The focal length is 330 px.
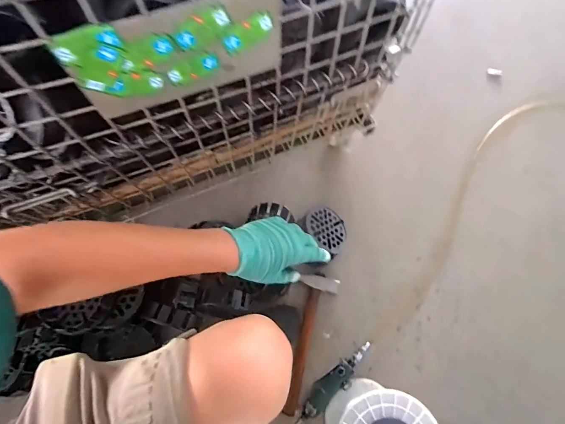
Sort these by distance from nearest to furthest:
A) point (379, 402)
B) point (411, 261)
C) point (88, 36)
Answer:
point (88, 36) → point (379, 402) → point (411, 261)

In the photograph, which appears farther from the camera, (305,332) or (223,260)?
(305,332)

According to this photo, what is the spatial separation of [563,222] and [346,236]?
0.536 meters

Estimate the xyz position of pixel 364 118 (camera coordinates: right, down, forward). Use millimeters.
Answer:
(204, -231, 814)

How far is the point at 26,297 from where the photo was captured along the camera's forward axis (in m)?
0.332

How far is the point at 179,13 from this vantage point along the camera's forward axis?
1.219 feet

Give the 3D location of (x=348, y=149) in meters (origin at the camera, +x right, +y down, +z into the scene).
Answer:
(0.190, -0.177, 0.945)

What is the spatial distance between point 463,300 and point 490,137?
50.5 cm

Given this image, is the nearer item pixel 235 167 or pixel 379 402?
pixel 379 402

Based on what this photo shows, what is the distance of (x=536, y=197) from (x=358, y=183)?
479mm

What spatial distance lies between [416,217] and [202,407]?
0.728m

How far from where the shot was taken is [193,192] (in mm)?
792

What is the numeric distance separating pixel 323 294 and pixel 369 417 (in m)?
0.307

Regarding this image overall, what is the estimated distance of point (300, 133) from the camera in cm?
78.1

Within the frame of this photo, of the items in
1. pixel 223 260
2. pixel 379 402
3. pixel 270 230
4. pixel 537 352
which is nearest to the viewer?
pixel 223 260

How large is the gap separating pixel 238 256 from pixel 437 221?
0.636 metres

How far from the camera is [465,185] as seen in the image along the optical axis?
3.078ft

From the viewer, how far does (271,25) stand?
0.427 metres

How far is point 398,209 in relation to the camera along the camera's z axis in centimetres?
88.8

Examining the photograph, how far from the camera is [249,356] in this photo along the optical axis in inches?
13.58

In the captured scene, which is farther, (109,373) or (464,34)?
(464,34)

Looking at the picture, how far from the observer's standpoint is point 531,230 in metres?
0.803

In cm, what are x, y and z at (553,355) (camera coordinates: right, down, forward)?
(56.6, 29.8, 65.1)
